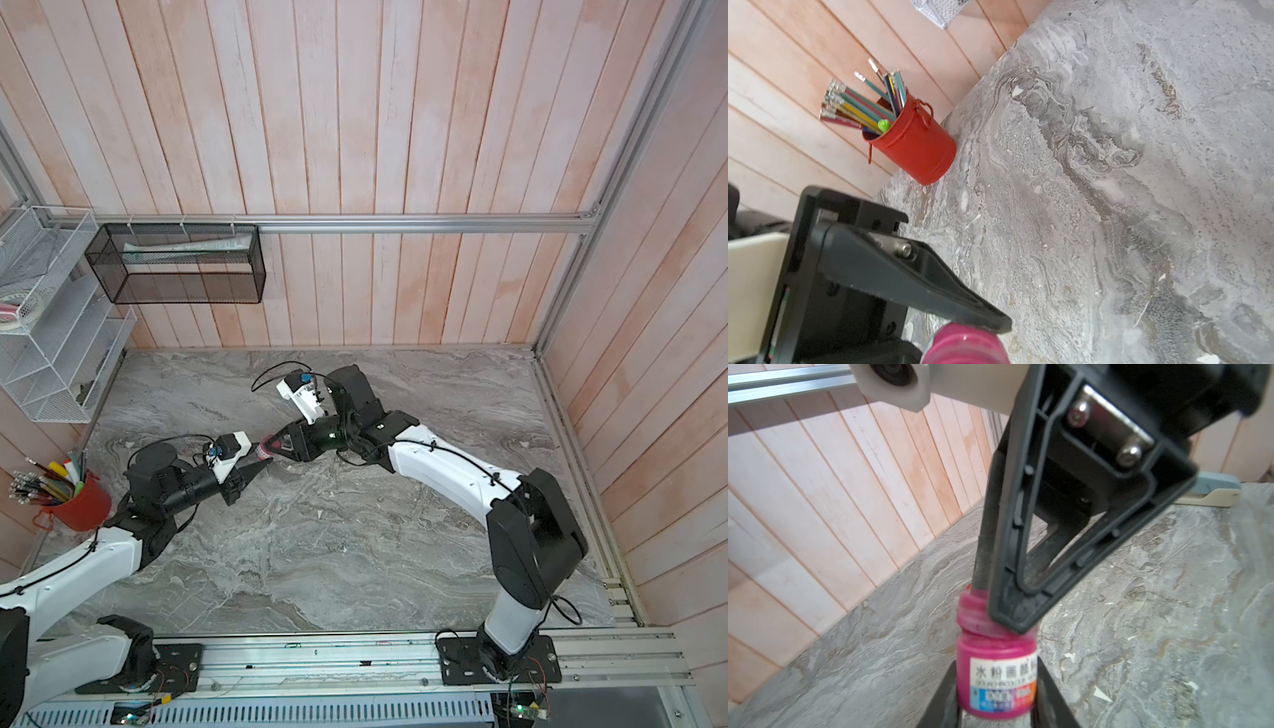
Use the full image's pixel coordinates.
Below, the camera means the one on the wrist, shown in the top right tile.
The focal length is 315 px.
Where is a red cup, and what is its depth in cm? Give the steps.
Pixel: (913, 144)
Opposite edges: (896, 120), (943, 174)
Size in the image = sqrt((943 - 896)**2 + (174 - 120)**2) = 72 px
True size ~ 10.9 cm
Depth = focal length * true size / size in the image = 315 * 10.9 / 72 = 47.7 cm
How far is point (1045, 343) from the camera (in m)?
0.302
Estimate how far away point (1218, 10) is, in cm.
33.9
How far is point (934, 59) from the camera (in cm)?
58.0
